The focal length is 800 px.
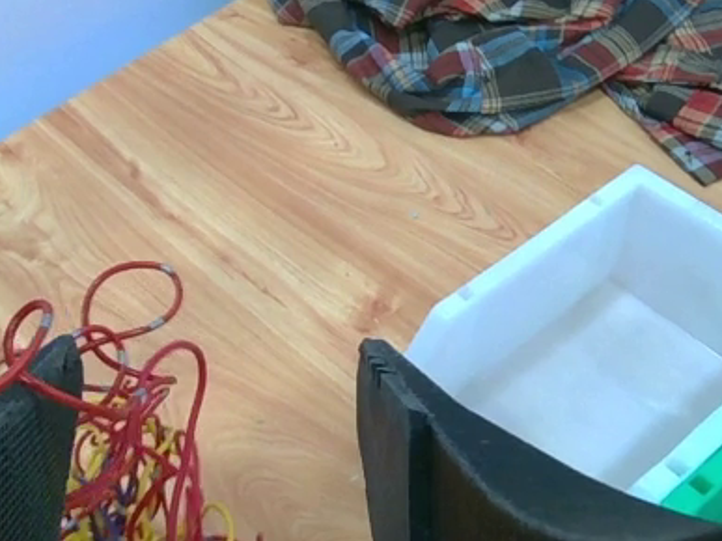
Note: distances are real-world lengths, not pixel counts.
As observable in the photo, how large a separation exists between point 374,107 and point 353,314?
0.186 metres

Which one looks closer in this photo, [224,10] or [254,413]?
[254,413]

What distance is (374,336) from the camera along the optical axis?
0.462 m

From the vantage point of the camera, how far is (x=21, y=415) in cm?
10.3

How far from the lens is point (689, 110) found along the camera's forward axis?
55.2 centimetres

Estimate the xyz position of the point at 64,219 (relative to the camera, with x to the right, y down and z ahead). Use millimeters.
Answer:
(-205, -35, 531)

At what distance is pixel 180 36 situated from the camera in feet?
2.168

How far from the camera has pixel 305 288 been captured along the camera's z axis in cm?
48.6

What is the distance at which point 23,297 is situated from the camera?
48.8cm

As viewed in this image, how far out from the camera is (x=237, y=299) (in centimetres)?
48.2

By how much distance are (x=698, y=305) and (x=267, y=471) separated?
236mm

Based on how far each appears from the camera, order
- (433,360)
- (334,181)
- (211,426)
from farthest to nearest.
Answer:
(334,181)
(211,426)
(433,360)

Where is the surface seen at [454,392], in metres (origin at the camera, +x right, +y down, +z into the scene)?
(0.047, 0.064, 0.430)

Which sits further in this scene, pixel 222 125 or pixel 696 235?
pixel 222 125

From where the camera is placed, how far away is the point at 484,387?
17.18 inches

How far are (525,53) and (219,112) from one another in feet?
0.733

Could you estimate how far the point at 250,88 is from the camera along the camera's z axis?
2.005ft

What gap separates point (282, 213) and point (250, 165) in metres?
0.054

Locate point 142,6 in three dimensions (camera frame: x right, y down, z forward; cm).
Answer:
(-18.8, -22.8, 66.9)

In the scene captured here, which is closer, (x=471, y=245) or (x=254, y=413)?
(x=254, y=413)

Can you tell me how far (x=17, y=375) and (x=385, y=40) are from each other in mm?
530

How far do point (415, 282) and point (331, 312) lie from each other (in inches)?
2.11

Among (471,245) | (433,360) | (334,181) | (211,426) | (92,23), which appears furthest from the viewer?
(92,23)
